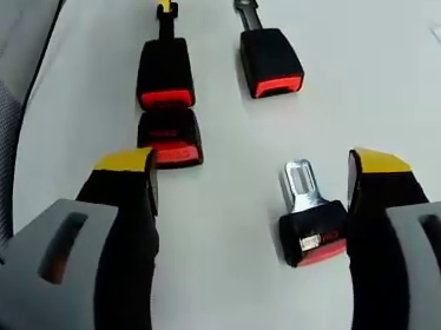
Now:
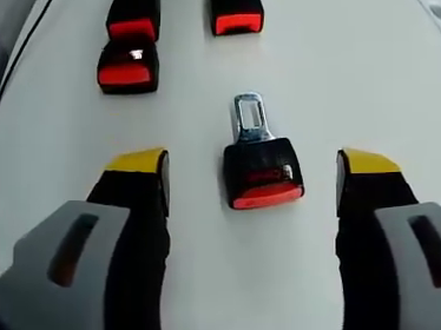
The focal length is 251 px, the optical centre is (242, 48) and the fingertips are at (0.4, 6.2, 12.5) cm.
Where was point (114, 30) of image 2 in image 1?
[148, 100]
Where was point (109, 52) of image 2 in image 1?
[146, 126]
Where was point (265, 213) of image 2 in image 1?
[320, 269]
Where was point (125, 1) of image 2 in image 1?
[152, 65]
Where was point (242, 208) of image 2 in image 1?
[299, 265]
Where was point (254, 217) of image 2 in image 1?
[309, 272]
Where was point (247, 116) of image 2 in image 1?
[297, 182]
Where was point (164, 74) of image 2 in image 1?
[207, 144]
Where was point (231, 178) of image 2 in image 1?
[287, 240]
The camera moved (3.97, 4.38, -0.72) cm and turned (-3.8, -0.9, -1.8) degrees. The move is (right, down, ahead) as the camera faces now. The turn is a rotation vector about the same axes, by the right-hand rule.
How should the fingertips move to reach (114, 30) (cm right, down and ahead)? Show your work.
Same point in image 1: (148, 100)
Lens distortion: too large to triangulate
Estimated depth ≈ 20.7 cm
Right of the camera ≈ -11.7 cm
Down from the camera ≈ -1.7 cm
From the fingertips = (right, down, depth) - fingertips = (-11.7, -1.7, 20.7) - (0.4, 6.2, 12.5) = (-12.1, -7.9, 8.2) cm
Would closing now pinch that exact spot? no
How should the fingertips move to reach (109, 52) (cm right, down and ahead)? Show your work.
Same point in image 1: (146, 126)
Lens distortion: too large to triangulate
Estimated depth ≈ 18.8 cm
Right of the camera ≈ -11.2 cm
Down from the camera ≈ 0.3 cm
From the fingertips = (right, down, depth) - fingertips = (-11.2, 0.3, 18.8) - (0.4, 6.2, 12.5) = (-11.6, -5.9, 6.3) cm
Would closing now pinch that exact spot? no
